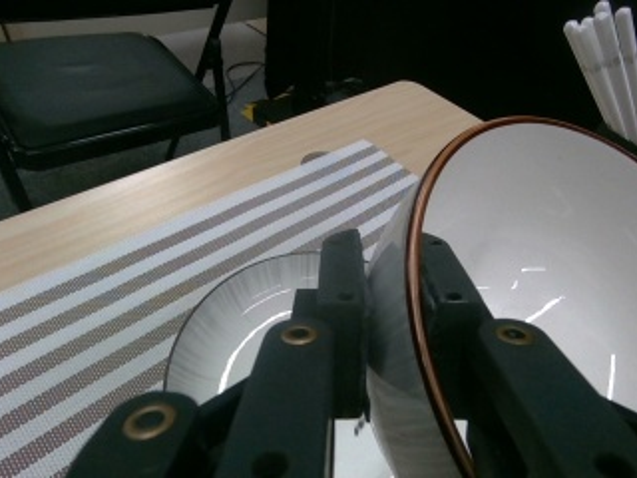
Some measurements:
Figure out the depth difference between the surface at (50,291) and the closer surface at (514,218)
Give it in meters. Round it. Tell me briefly.

0.14 metres behind.

Depth ordering question: the surface at (126,321) in front of the surface at (212,26) relative to the camera?

Yes.

The surface at (76,232) or the surface at (128,120): which one is nearer the camera? Answer in a sentence.

The nearer one is the surface at (76,232).

What's the depth to the surface at (120,337)? Give it in meters. Round it. Tell me briefly.

0.28 metres.

